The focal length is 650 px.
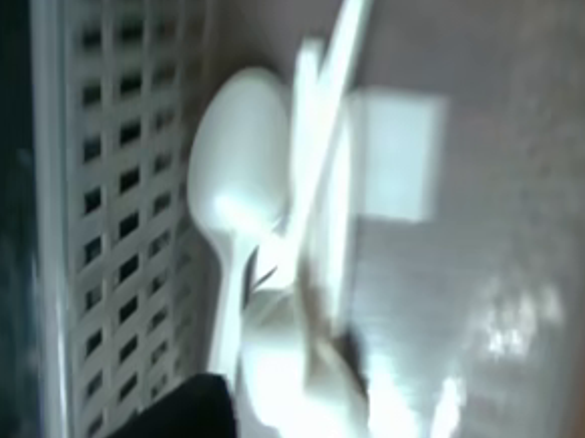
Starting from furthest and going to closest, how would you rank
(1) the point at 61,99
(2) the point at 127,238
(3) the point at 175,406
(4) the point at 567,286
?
1. (4) the point at 567,286
2. (2) the point at 127,238
3. (1) the point at 61,99
4. (3) the point at 175,406

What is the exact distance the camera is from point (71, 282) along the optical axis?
176 mm

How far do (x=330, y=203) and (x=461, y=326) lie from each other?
7.1 centimetres

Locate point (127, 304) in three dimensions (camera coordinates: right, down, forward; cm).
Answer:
(-4.8, 2.5, 21.0)

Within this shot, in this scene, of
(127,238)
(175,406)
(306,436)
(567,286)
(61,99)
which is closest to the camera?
(175,406)

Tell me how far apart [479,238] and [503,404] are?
0.241 feet

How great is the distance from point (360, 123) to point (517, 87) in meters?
0.06

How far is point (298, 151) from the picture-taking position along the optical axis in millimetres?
233

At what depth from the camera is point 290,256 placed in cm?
24.5

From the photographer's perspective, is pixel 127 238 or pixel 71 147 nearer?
pixel 71 147

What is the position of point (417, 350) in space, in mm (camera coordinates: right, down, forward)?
(50, 52, 256)

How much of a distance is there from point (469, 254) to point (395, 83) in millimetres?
70

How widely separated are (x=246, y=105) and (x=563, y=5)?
0.11 meters

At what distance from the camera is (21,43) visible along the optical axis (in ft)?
0.81

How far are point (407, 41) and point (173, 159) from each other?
8.7 centimetres

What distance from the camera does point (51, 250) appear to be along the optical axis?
0.17m

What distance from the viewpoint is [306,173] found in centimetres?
23.5

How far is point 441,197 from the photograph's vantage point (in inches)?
9.18

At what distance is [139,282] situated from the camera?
21.5cm

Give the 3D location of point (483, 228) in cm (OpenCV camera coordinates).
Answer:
(7.1, 0.4, 23.4)

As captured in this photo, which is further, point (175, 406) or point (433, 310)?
point (433, 310)

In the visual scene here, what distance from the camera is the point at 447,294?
24.6 cm
